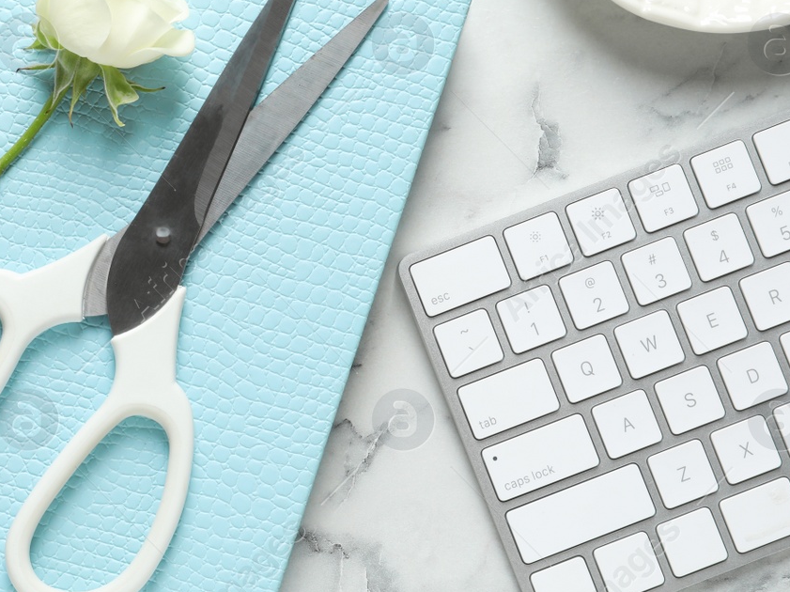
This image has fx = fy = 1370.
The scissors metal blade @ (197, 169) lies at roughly thirty-eight centimetres from the camera.
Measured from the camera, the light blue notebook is thirty-nine centimetres away.
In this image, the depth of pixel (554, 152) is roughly forty-one centimetres.
